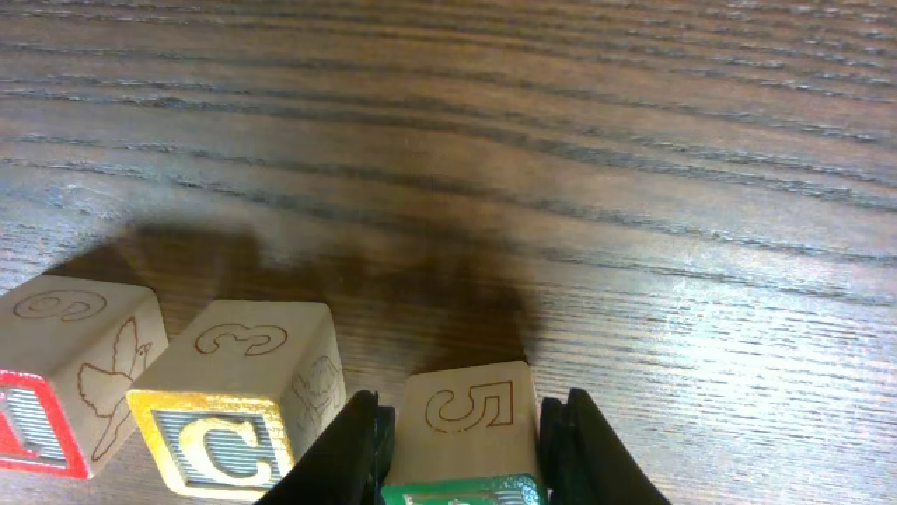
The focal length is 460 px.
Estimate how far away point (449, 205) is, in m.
0.091
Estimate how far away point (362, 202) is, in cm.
9.2
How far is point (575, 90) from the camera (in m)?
0.079
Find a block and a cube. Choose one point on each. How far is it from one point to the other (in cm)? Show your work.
Block: pixel (81, 338), depth ≈ 9.1 cm
Cube: pixel (466, 460), depth ≈ 8.3 cm
Difference across the image ≈ 8.0 cm
Depth difference = 9.1 - 8.3 = 0.8 cm
Total distance = sqrt(difference across the image^2 + depth difference^2) = sqrt(8.0^2 + 0.8^2) = 8.0 cm
